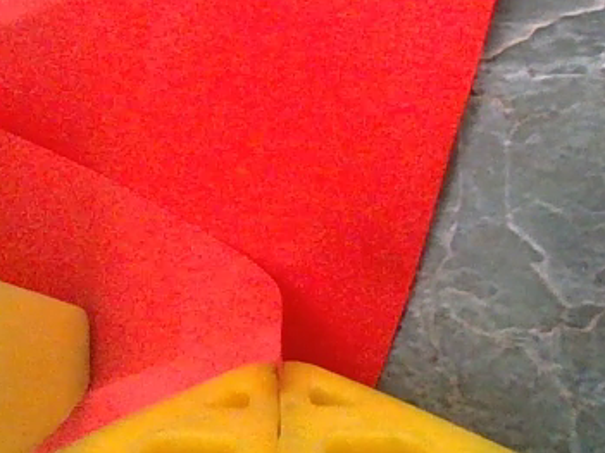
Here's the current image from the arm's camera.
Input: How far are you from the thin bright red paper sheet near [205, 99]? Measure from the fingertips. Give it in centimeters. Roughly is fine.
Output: It's 5 centimeters.
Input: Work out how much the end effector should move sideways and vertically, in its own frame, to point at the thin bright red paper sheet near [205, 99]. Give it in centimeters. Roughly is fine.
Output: Move 1 centimeter to the left and 3 centimeters up.
